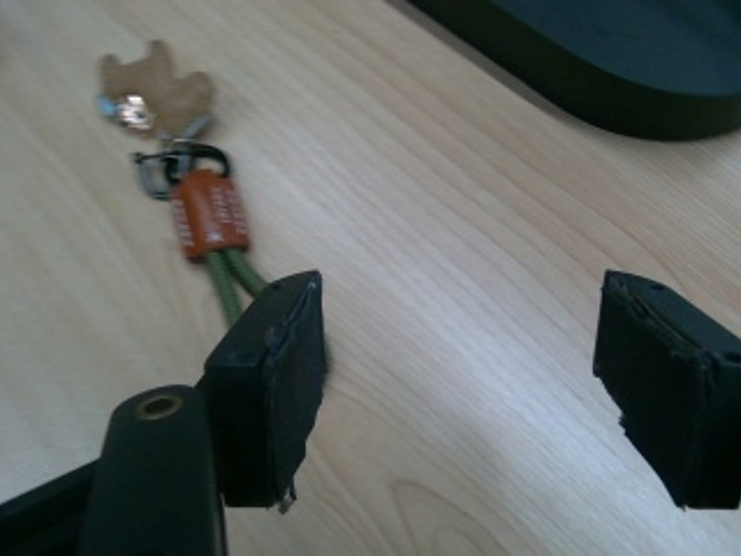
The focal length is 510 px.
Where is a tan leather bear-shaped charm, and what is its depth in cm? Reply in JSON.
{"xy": [158, 105], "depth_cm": 21.5}
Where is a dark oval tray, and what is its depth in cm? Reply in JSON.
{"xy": [665, 68], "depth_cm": 23.8}
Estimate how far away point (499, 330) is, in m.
0.19
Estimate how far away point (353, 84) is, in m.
0.23
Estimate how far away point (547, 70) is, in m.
0.22
